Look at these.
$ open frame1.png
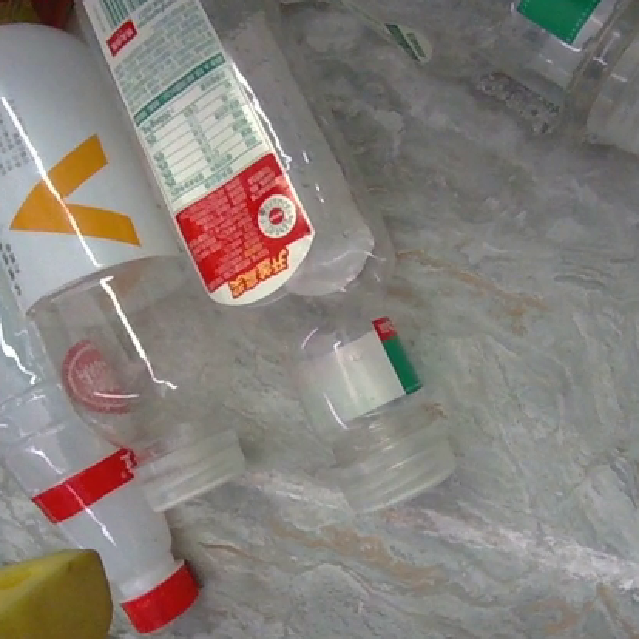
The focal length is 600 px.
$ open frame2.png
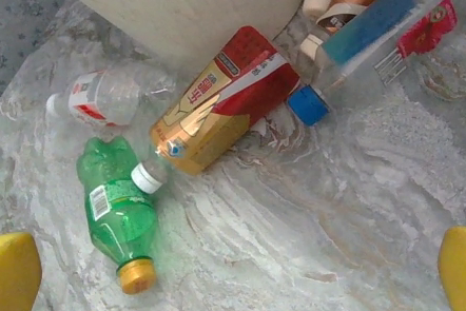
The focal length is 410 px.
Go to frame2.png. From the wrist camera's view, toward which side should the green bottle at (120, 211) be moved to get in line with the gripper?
right
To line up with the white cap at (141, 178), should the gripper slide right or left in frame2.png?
left
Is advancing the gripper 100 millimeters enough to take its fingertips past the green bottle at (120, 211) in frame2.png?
no
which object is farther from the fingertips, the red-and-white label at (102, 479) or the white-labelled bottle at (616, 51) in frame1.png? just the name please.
the red-and-white label
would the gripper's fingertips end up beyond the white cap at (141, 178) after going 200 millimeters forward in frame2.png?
no
